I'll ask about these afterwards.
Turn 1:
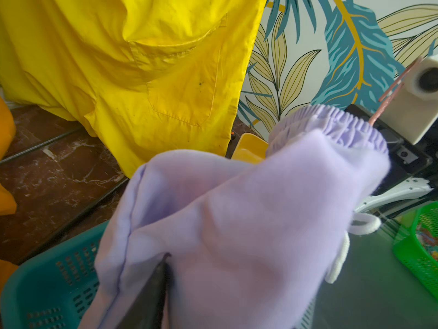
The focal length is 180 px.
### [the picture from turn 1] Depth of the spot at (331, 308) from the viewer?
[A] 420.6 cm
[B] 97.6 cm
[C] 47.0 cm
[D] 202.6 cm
[C]

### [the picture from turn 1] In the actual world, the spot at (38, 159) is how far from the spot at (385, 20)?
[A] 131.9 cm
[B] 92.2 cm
[B]

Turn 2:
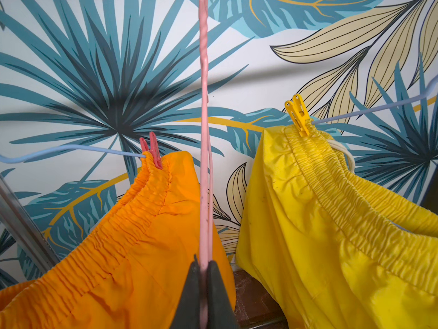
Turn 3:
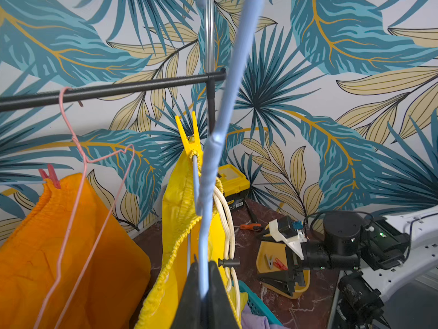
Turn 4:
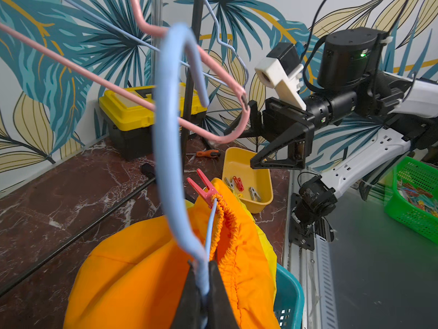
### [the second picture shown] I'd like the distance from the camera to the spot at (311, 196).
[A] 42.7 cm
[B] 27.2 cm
[B]

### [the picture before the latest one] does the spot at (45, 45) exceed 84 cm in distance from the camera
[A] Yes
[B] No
[B]

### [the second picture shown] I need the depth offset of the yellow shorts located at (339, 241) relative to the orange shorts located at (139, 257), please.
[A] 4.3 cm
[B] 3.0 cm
[A]

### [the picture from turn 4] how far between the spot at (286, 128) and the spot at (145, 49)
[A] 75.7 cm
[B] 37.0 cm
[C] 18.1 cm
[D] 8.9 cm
[A]

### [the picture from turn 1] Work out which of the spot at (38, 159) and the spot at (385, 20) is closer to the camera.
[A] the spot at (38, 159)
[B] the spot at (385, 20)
[A]

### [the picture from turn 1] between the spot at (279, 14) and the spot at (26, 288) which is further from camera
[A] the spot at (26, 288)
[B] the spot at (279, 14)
[B]

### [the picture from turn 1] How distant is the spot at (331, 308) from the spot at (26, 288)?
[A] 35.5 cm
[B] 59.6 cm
[B]

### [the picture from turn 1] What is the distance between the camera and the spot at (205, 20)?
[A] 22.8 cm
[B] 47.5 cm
[A]

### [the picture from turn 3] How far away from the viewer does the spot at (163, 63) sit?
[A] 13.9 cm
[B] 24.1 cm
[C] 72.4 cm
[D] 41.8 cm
[C]

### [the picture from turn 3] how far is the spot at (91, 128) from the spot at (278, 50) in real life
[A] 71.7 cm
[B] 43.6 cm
[A]

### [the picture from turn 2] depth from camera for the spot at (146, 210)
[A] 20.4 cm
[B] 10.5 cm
[A]

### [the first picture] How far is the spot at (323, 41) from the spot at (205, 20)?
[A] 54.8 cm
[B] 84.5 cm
[A]

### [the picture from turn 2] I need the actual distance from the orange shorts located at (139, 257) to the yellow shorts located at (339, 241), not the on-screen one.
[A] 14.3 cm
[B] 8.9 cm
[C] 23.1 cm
[C]

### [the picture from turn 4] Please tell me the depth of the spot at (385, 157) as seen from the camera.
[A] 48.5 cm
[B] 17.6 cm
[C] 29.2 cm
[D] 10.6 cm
[A]

